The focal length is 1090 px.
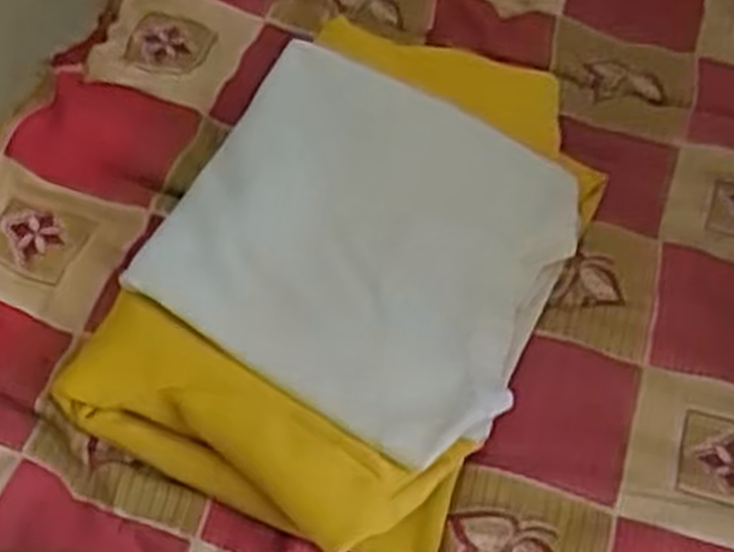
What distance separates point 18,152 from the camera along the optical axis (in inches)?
26.93

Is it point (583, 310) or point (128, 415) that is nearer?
point (128, 415)

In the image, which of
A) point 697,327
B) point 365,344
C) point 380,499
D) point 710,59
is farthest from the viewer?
point 710,59

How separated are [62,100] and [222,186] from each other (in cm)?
14.1

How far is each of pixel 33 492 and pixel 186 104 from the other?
0.283 meters

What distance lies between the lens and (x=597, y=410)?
61.7 cm

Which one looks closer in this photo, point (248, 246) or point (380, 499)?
point (380, 499)

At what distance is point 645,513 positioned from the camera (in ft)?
1.903

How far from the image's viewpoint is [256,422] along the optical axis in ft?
1.792

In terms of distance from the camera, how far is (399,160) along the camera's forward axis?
65.5 centimetres

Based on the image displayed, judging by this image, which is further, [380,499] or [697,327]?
[697,327]

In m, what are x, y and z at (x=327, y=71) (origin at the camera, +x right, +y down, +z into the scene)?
(-0.025, -0.126, 0.679)

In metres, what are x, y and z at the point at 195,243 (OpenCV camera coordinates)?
(-0.096, -0.018, 0.608)

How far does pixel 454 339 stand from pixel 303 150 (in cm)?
15.2

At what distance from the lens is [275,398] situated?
55.7 centimetres

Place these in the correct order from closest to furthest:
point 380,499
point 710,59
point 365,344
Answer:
1. point 380,499
2. point 365,344
3. point 710,59

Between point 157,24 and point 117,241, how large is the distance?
0.595ft

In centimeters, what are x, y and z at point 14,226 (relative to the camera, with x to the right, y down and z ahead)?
(-20.8, -3.0, 63.7)

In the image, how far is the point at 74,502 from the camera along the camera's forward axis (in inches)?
21.62

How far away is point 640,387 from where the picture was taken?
632mm

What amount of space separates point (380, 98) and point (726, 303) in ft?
0.790

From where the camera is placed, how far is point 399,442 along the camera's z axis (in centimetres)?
54.4

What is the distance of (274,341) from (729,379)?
260 mm
